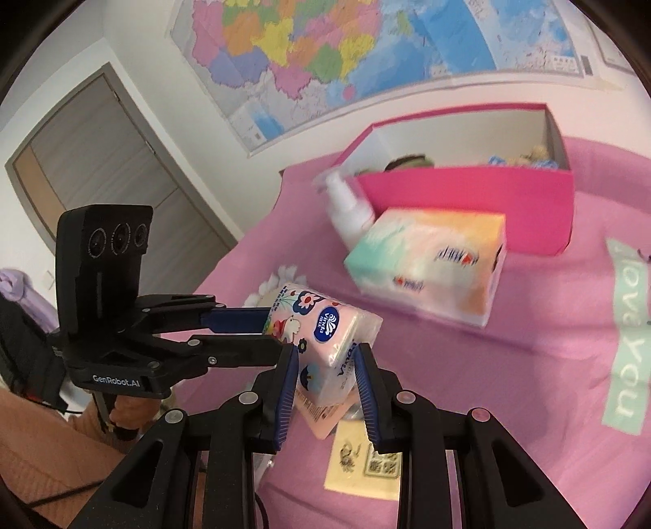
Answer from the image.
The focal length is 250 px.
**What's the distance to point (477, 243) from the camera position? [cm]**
15.7

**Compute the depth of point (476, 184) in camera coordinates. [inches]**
6.5

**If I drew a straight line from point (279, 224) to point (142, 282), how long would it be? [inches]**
46.4

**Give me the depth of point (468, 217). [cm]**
18.0

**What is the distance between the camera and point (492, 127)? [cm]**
22.7

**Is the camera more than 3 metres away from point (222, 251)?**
no

